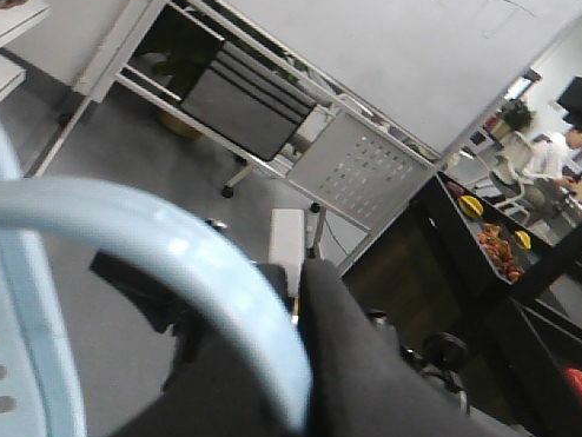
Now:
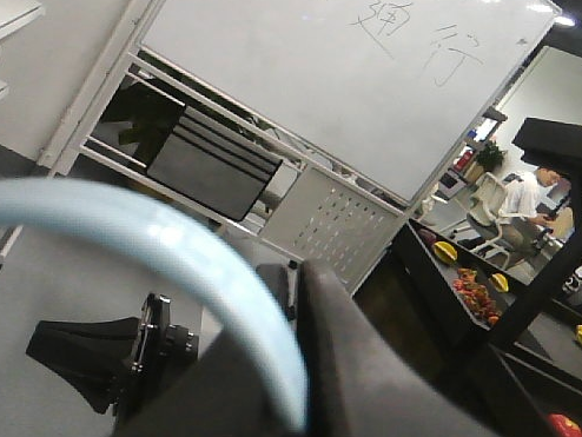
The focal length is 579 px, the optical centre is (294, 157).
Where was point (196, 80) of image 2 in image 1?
[236, 14]
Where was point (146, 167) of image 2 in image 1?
[180, 101]
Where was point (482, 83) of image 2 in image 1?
[531, 37]
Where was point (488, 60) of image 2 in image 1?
[540, 14]
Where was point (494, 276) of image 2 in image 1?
[517, 233]
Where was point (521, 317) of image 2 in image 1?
[544, 276]
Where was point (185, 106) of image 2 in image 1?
[224, 41]
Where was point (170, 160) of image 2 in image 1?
[204, 95]
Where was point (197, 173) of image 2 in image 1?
[232, 109]
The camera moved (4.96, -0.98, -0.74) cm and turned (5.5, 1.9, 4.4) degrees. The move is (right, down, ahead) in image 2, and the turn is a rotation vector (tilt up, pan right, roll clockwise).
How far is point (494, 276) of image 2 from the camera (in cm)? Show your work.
Same point in image 1: (517, 233)
Lens distortion: small
Without the rotation = (517, 233) rotated by (-5.5, -1.9, -4.4) degrees = (506, 272)
Shift in x = 506 - 494 = 12 px
Pixels from centre = 506 - 294 = 212 px
Depth = (focal length · move right - pixels from centre · move ahead) / shift = (579 · 4.96 - 212 · (-0.74)) / 12 = (2871.84 - (-156.88)) / 12 = 3028.72 / 12 = 252.4 cm
